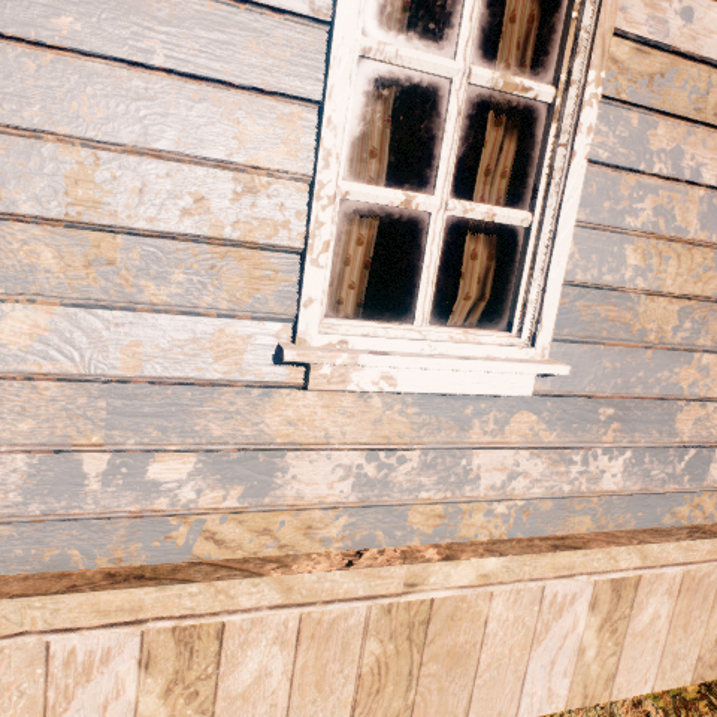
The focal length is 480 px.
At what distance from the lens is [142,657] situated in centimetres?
173

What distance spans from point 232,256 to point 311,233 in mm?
243

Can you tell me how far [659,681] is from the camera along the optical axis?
285 centimetres

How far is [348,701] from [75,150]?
7.47 feet

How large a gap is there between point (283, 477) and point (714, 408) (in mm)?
1935

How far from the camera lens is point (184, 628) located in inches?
69.2

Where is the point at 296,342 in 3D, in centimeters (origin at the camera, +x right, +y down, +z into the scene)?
(-19, -5, 145)

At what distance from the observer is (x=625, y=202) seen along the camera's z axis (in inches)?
71.0

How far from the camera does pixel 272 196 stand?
135 cm

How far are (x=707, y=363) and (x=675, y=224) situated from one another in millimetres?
654

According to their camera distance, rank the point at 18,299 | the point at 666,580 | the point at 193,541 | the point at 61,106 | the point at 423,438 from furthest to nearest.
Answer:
the point at 666,580
the point at 423,438
the point at 193,541
the point at 18,299
the point at 61,106

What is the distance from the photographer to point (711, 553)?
7.69 feet

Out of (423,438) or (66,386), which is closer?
(66,386)

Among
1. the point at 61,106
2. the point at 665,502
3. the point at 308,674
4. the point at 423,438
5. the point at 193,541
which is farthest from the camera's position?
the point at 665,502

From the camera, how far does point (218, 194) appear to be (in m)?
1.29

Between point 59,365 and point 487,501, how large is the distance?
1.57m

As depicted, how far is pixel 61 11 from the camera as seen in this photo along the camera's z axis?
40.8 inches

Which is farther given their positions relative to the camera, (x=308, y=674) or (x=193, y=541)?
(x=308, y=674)

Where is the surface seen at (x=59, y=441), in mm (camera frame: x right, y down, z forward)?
(-852, 232, 1314)

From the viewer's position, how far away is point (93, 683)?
1689 millimetres

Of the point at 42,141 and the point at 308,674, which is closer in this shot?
the point at 42,141

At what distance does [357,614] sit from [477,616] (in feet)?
1.89

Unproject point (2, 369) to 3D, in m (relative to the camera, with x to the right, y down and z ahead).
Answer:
(-0.96, 0.03, 1.21)
